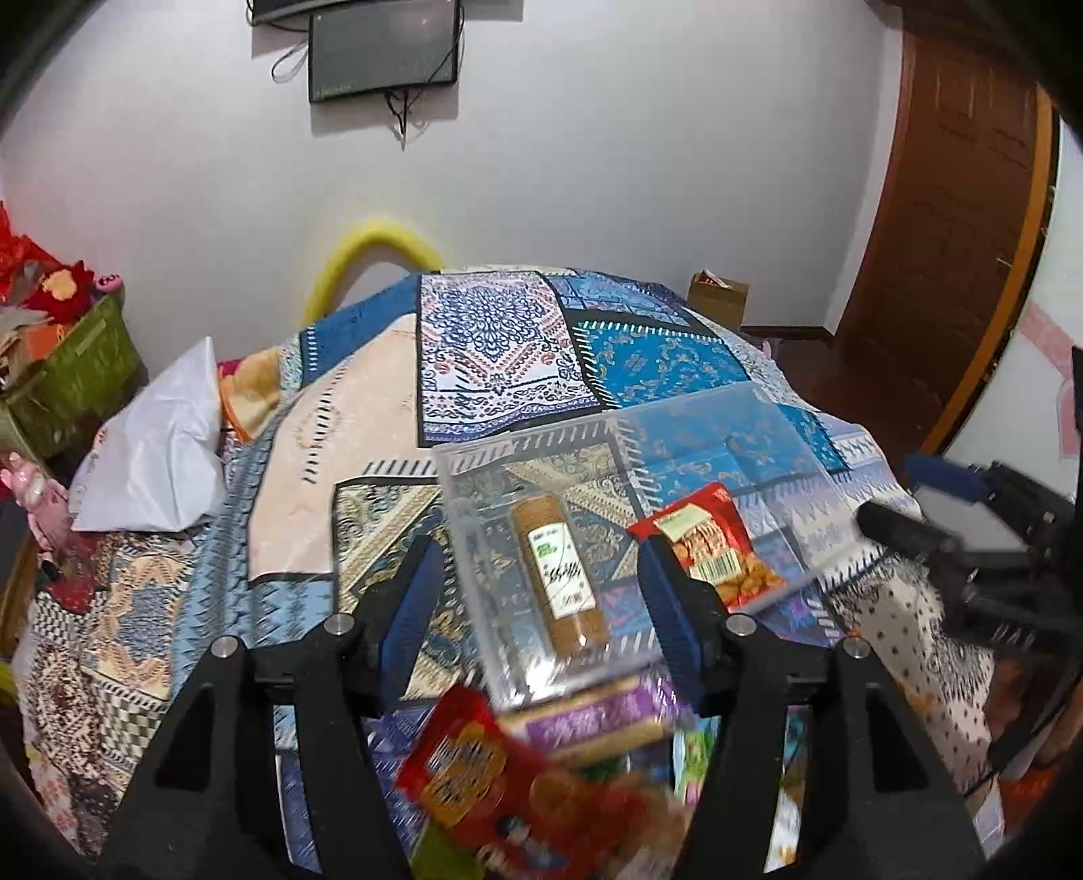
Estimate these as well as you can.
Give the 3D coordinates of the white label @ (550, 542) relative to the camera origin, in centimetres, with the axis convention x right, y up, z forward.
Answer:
(0.5, -6.5, 25.2)
